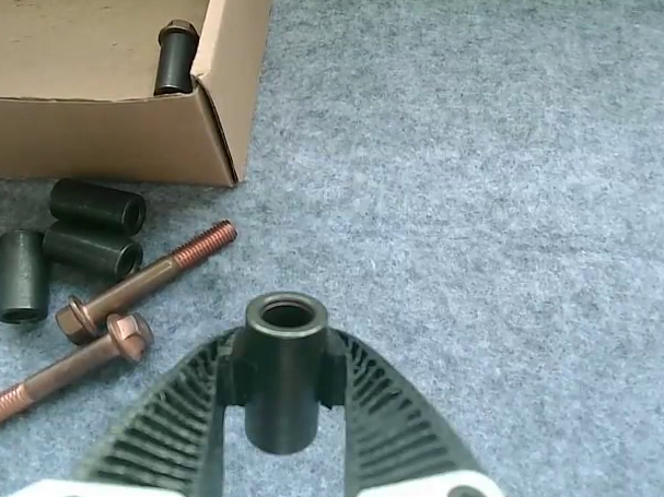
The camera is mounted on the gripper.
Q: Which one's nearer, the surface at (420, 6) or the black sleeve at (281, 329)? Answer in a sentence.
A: The black sleeve at (281, 329) sits closer.
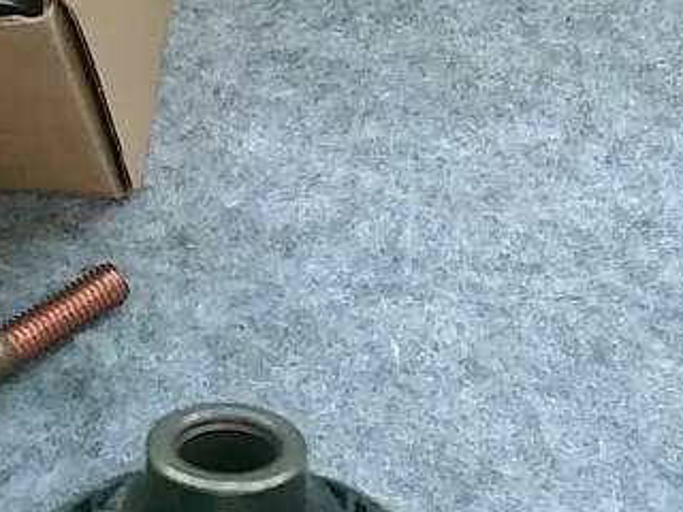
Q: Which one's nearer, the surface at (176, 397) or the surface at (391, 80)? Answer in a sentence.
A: The surface at (176, 397) sits closer.
